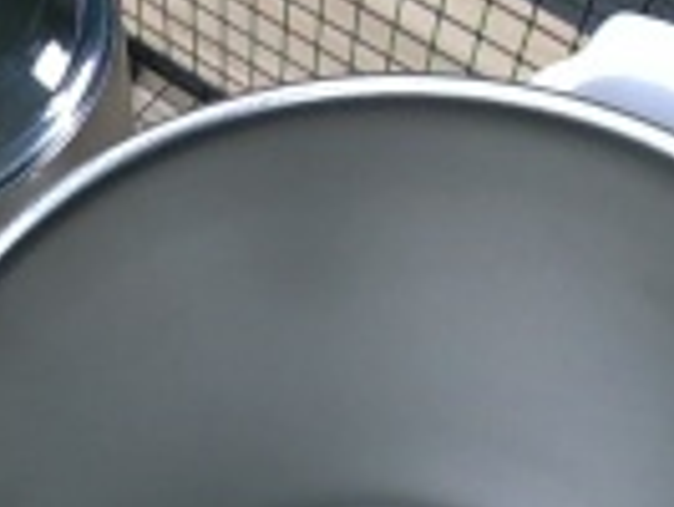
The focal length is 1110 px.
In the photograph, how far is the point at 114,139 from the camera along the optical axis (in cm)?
18.3

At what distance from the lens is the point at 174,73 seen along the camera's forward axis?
15.64 inches

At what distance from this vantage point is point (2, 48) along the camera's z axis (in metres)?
0.171

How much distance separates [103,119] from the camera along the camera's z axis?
0.573 feet
